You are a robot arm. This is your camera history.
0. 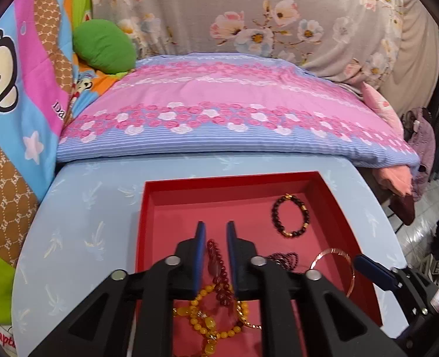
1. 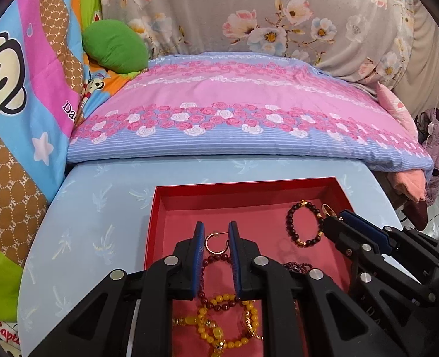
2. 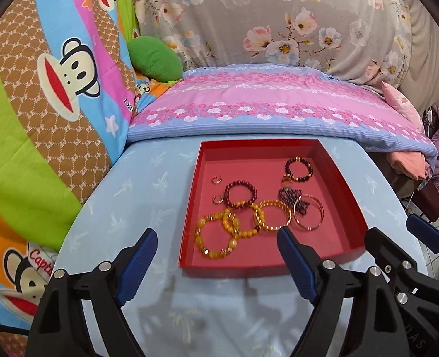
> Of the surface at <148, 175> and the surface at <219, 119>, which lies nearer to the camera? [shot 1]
surface at <148, 175>
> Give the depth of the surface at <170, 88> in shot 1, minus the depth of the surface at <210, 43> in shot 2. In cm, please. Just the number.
-41.1
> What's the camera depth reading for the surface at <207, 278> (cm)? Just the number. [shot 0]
17.4
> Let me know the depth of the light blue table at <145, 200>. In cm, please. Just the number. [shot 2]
31.0
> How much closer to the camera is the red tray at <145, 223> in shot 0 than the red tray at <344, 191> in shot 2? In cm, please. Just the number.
5.2
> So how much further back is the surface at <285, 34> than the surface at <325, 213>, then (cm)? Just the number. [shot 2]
50.9
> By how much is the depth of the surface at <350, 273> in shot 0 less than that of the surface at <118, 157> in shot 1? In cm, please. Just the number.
15.3
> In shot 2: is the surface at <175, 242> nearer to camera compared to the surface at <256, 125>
yes
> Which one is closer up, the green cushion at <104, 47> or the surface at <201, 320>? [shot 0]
surface at <201, 320>
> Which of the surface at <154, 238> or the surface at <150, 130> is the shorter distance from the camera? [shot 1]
surface at <154, 238>
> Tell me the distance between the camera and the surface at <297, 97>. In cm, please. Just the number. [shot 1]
45.3
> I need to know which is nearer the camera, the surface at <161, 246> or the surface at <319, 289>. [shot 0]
surface at <319, 289>
